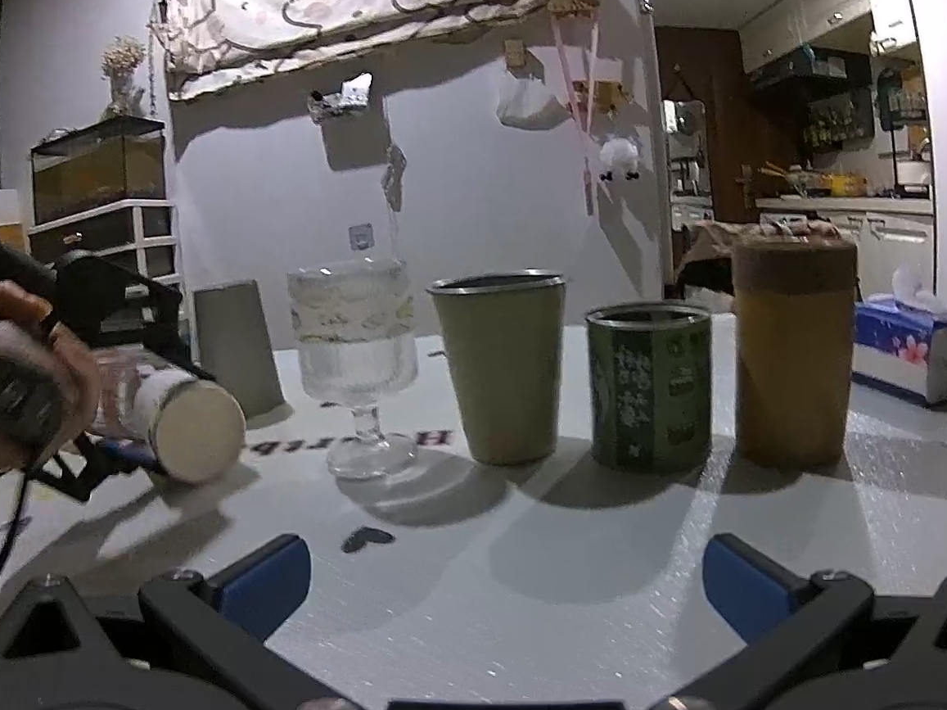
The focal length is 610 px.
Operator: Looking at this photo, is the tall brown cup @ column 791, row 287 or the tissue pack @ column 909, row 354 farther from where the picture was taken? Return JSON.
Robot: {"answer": "tissue pack"}
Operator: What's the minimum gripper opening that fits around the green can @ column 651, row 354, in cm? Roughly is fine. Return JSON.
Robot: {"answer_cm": 6}
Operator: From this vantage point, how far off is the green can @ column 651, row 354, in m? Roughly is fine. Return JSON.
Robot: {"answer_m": 0.30}
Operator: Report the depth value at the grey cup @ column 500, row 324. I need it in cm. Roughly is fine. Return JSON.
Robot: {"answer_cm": 32}
